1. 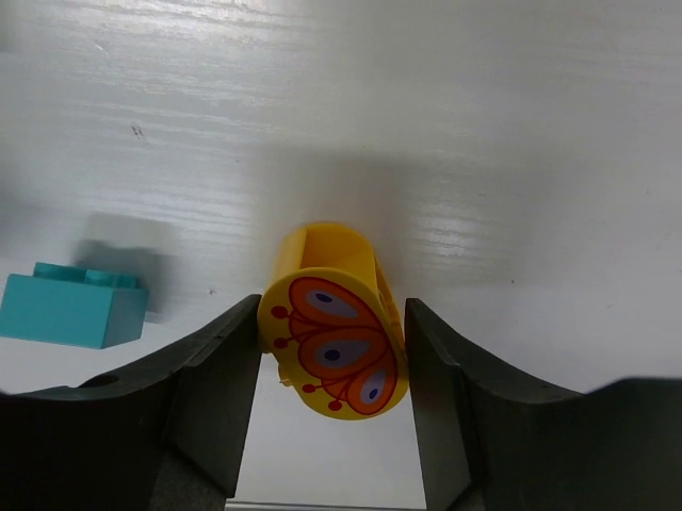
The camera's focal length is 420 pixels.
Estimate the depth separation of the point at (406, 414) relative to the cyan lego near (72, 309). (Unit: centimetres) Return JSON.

{"value_cm": 6.7}

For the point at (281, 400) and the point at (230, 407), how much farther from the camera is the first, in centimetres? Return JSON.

{"value_cm": 8.0}

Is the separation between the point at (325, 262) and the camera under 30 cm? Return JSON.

{"value": true}

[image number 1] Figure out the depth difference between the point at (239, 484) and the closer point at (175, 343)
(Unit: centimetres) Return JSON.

{"value_cm": 11.8}

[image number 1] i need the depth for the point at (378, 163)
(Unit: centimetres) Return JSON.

{"value_cm": 13.7}

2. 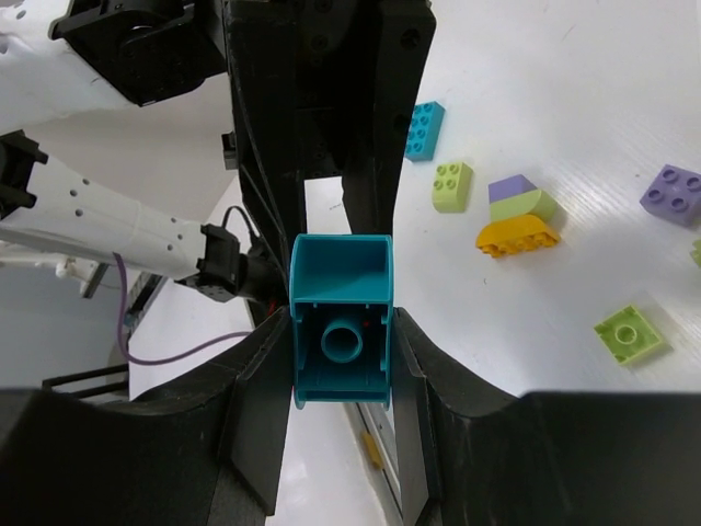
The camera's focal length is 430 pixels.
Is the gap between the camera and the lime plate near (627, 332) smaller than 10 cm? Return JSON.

{"value": false}

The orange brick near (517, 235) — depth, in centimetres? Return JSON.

{"value_cm": 35.8}

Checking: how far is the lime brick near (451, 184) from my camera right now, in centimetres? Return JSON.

{"value_cm": 43.1}

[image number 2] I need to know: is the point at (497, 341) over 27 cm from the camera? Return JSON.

{"value": true}

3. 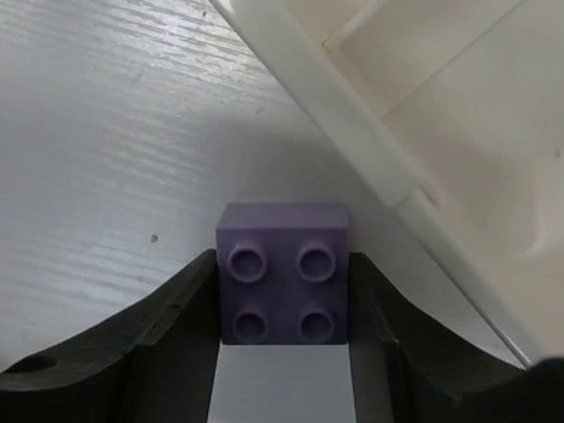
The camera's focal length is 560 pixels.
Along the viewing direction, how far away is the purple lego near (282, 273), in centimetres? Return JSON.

{"value_cm": 13.0}

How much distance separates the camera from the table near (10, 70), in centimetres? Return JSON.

{"value_cm": 14.0}

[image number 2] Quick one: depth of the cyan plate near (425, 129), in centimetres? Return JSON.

{"value_cm": 48.3}

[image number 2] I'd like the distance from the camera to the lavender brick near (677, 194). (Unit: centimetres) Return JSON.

{"value_cm": 29.2}

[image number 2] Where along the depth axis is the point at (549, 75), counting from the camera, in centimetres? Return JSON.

{"value_cm": 40.8}

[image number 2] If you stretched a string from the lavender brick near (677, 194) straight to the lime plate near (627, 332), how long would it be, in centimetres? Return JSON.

{"value_cm": 10.1}

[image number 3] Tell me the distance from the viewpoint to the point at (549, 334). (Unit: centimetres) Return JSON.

{"value_cm": 15.4}

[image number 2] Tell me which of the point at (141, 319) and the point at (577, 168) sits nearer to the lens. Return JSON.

{"value": "point at (577, 168)"}

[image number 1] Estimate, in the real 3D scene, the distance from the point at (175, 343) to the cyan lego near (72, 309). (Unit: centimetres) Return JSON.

{"value_cm": 5.1}

